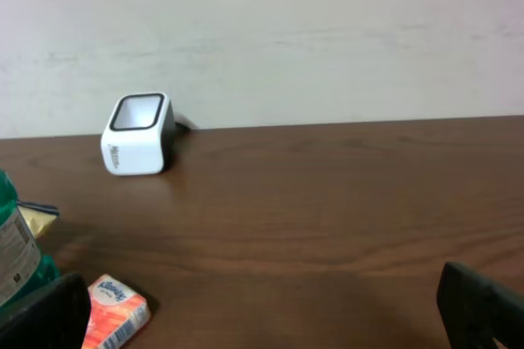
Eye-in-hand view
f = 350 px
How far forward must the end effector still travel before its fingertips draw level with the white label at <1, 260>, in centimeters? 13.8 centimeters
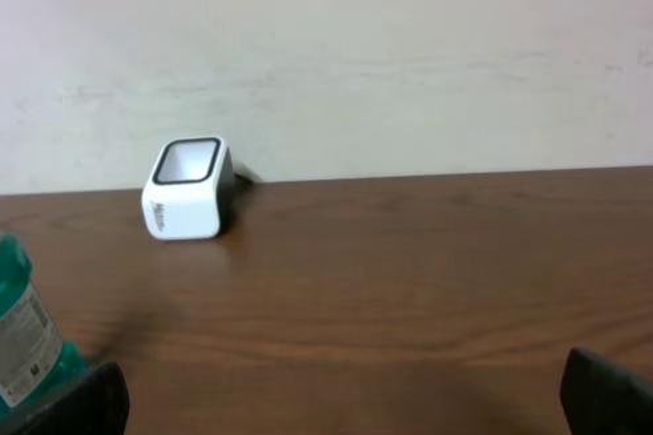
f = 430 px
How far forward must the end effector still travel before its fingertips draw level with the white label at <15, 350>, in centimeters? 13.5 centimeters
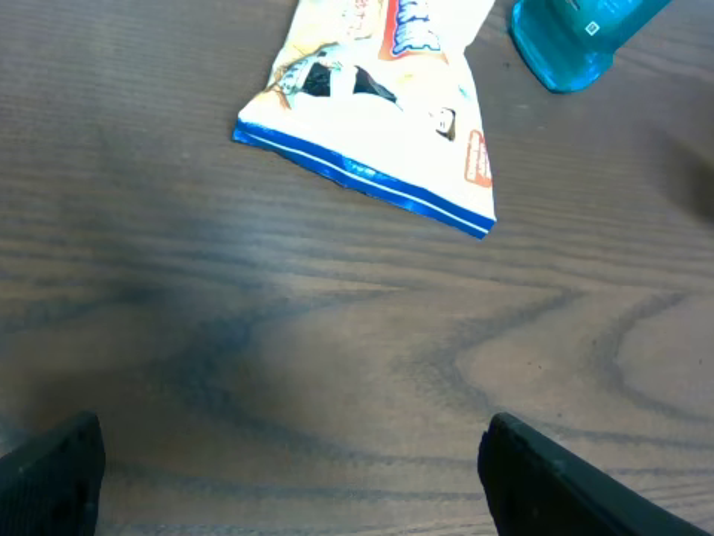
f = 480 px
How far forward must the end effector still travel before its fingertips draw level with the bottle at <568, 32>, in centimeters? 26.7 centimeters
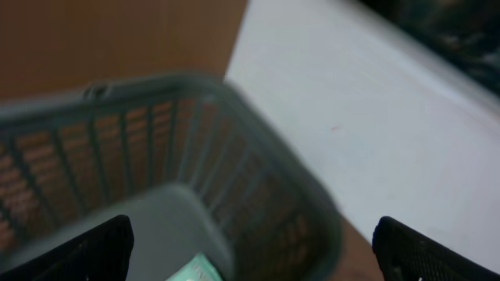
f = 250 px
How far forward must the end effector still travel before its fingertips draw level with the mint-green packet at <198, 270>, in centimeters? 20.2 centimeters
